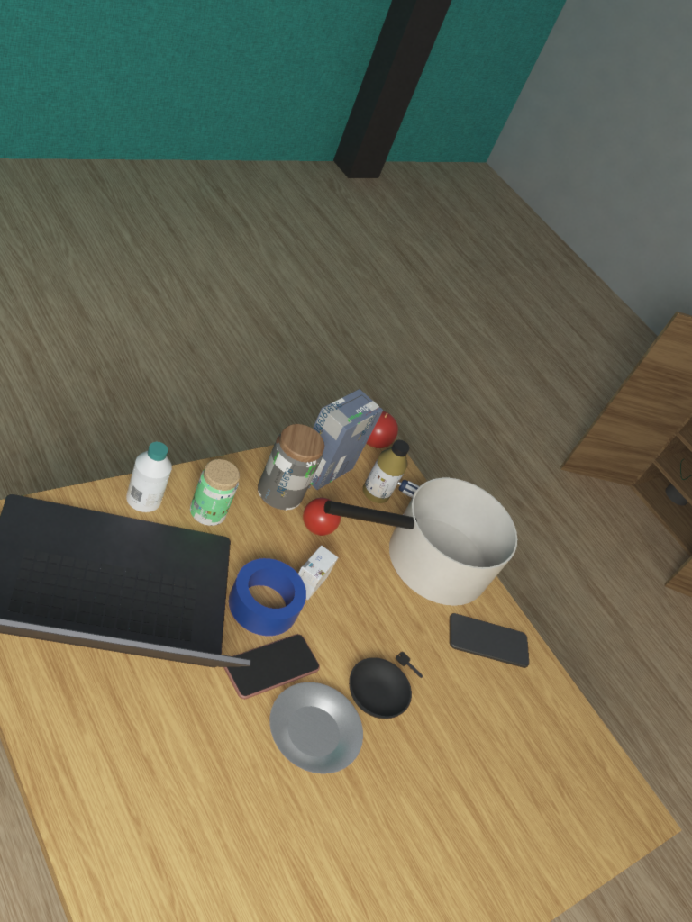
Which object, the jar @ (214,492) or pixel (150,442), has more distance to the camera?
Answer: pixel (150,442)
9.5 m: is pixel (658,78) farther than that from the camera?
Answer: no
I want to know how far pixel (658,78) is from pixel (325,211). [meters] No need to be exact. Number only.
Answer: 1.5
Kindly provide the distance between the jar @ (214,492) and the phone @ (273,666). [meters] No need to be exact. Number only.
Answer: 0.3
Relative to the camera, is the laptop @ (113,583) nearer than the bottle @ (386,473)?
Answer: yes
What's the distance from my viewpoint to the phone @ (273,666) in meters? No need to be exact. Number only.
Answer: 1.4
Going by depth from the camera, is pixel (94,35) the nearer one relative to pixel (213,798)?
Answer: no
